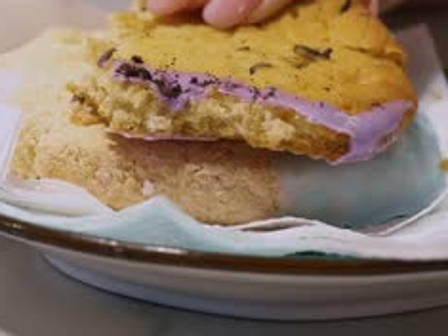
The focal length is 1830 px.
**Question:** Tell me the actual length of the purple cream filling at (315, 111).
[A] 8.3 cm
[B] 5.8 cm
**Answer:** B

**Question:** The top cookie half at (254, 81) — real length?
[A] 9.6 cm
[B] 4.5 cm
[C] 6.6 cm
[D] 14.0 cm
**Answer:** C

